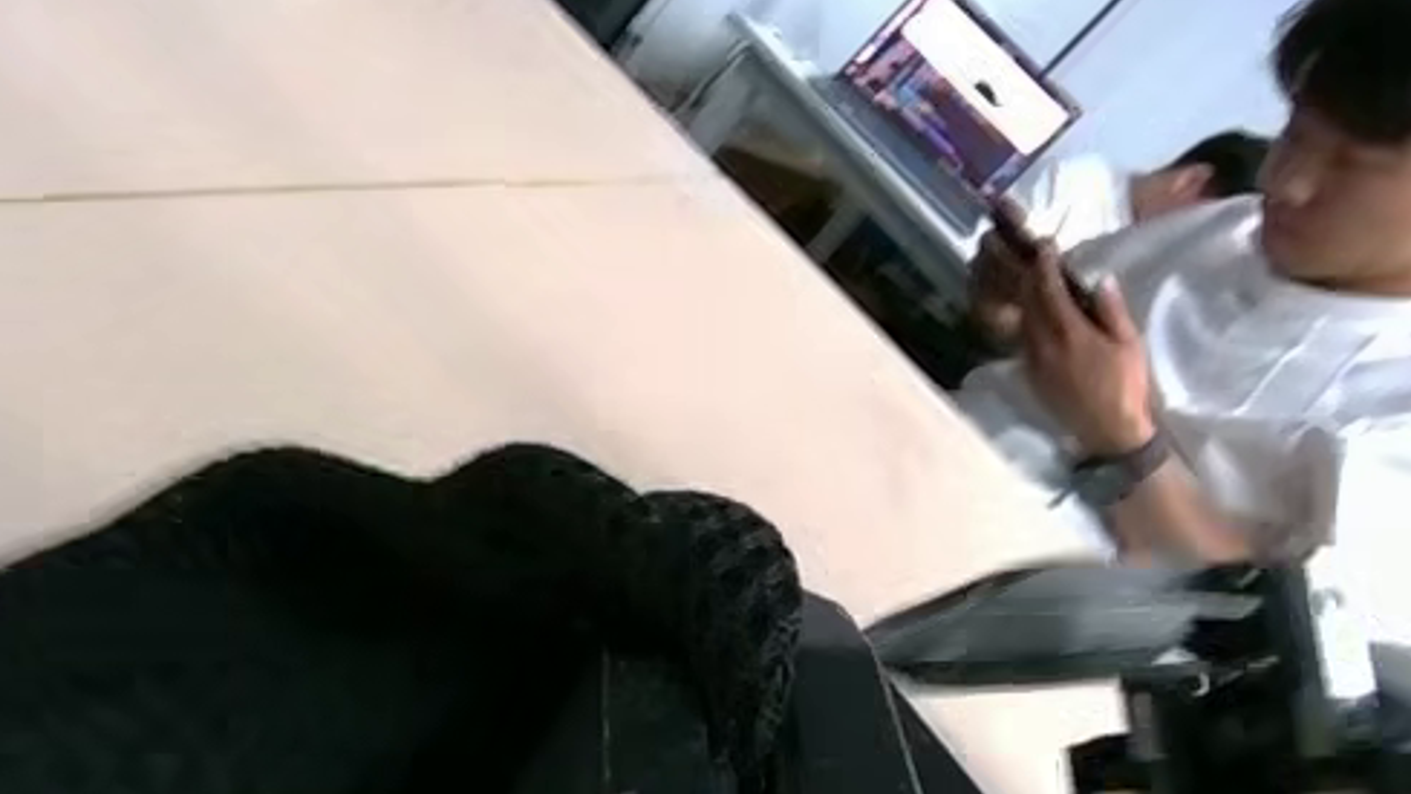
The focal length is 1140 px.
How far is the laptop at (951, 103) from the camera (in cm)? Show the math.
True span ≈ 29.3 cm
Edge pixels: (878, 30), (1021, 172)
Span in the image = sqrt((1021 - 878)^2 + (172 - 30)^2) = 202 px
Depth = focal length * true span / span in the image = 1140 * 29.3 / 202 = 165.4 cm
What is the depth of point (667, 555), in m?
0.08
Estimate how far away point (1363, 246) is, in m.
0.91
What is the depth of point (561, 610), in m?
0.08
